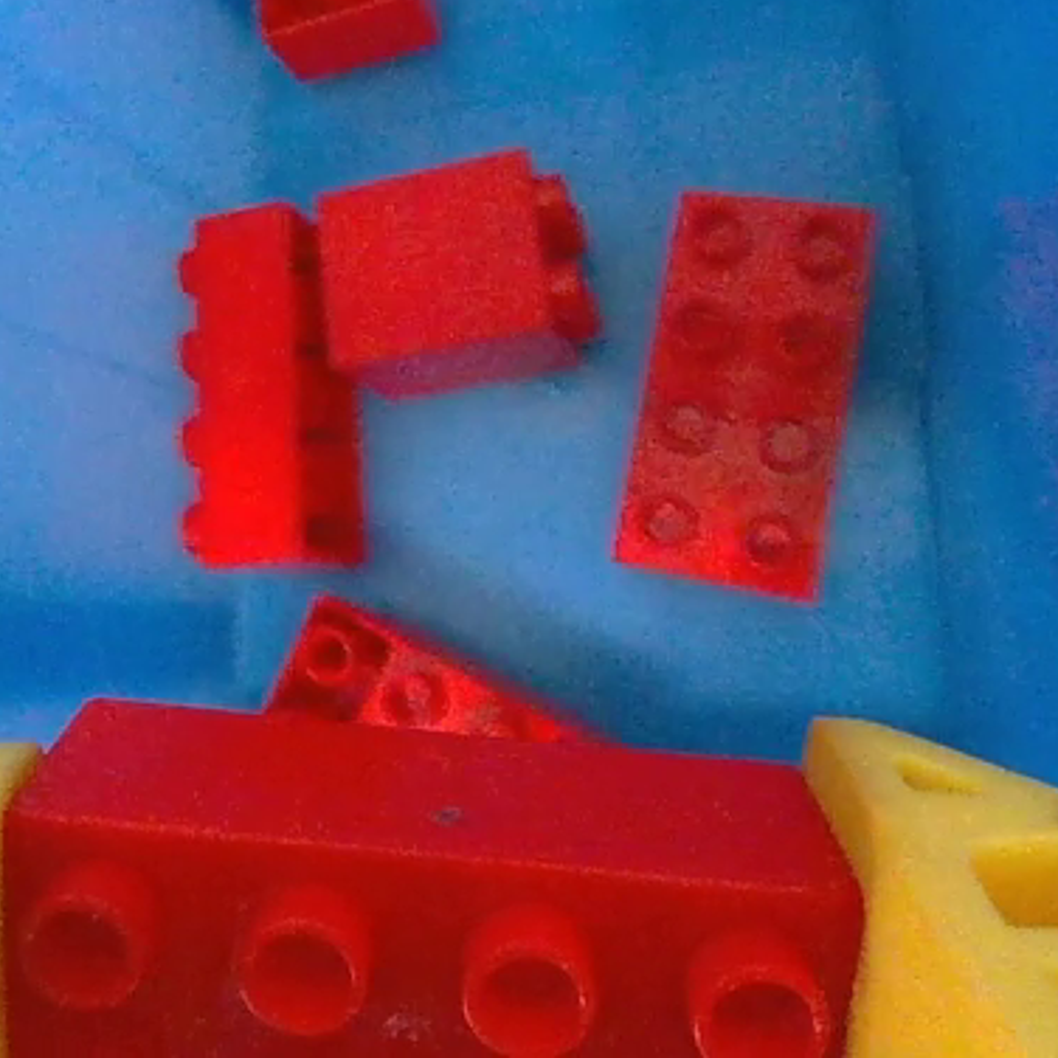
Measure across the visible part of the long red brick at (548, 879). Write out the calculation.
Actual span ≈ 6.0 cm
Edge pixels: (4, 879), (853, 879)
Span in pixels = 853 - 4 = 849 px
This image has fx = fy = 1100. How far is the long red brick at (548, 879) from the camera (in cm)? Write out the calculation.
Depth = focal length · actual span / span in pixels = 1100 · 6.0 / 849 = 7.8 cm
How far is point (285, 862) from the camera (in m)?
0.076
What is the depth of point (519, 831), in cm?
7.9
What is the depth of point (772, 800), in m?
0.084
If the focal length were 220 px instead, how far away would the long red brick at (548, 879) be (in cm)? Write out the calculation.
Depth = focal length · actual span / span in pixels = 220 · 6.0 / 849 = 1.6 cm
